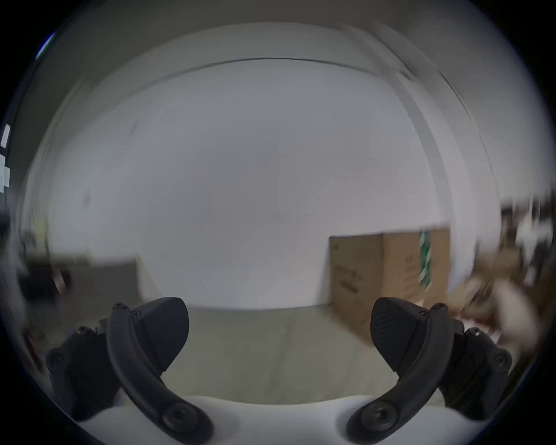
### Compute the depth of the spot at (199,193) in camera coordinates. A rough figure will do.
115 centimeters

### Compute the depth of the spot at (170,224) in camera coordinates. A rough figure will do.
110 centimeters

### Compute the depth of the spot at (264,139) in camera coordinates. A rough figure will do.
123 centimeters

### Compute the depth of the spot at (262,296) in camera coordinates. A rough figure will do.
108 centimeters

